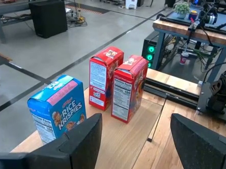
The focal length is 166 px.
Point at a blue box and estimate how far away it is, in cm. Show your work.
Location: (56, 109)
Edge pixels: (34, 124), (83, 91)
Size in pixels = √((83 - 34)² + (124 - 91)²) = 59 px
Actual size ≈ 8.4 cm
Depth = focal length × actual size / size in pixels = 166 × 8.4 / 59 = 23.6 cm
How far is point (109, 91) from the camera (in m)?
0.35
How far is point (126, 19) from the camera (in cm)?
449.3
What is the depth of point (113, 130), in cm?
33.9
